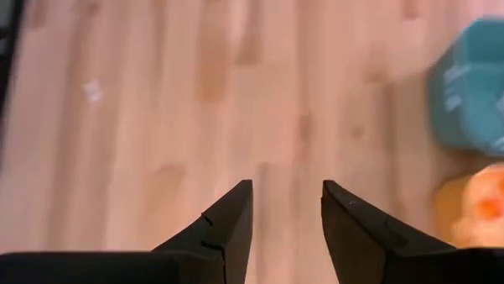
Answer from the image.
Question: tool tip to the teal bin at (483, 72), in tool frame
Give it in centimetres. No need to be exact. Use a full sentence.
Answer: The fingertips need to go 28 centimetres right, 3 centimetres up and 28 centimetres forward.

